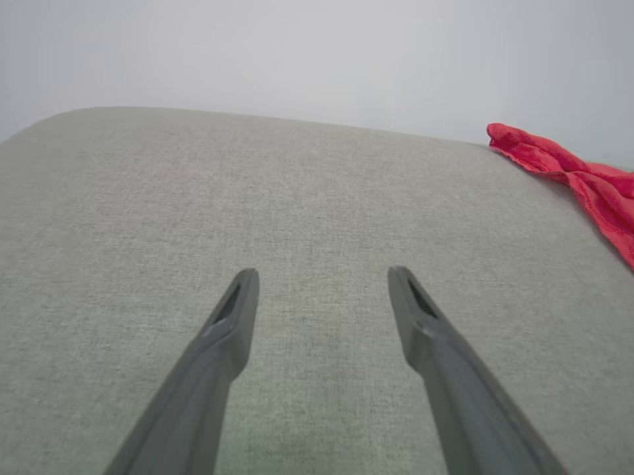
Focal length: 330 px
Query: From this vantage point, how far off is the spot at pixel (426, 166), in cm? Format: JSON
Result: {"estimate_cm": 31.9}
Query: Depth estimate for the spot at pixel (116, 206), please. [cm] Format: JSON
Result: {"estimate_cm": 23.9}
Query: Is the spot at pixel (136, 253) less than 31 centimeters out from the lens? Format: JSON
Result: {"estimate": true}
Query: Let me know the depth of the spot at pixel (124, 179). [cm] Format: JSON
Result: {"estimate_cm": 26.6}
